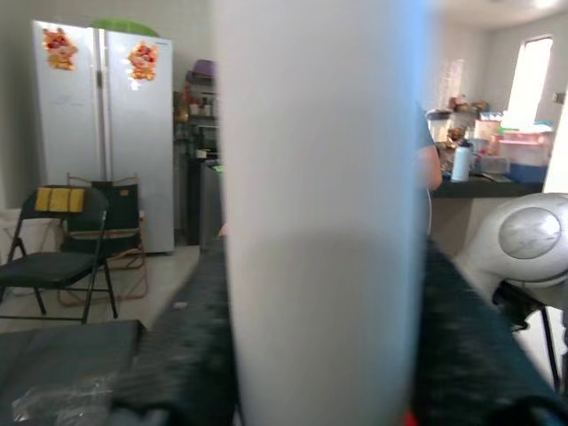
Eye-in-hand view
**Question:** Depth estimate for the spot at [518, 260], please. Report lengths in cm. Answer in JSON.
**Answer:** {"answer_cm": 27.6}

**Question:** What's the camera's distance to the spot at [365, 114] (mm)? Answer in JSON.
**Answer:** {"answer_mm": 62}

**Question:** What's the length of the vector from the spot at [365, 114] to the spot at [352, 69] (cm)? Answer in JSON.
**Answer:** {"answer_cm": 0.8}

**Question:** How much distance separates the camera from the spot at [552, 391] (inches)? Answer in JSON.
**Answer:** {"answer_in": 2.4}

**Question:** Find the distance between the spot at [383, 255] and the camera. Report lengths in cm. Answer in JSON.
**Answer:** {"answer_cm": 6.6}

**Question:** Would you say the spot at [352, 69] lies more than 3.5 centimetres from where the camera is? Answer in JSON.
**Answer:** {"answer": true}

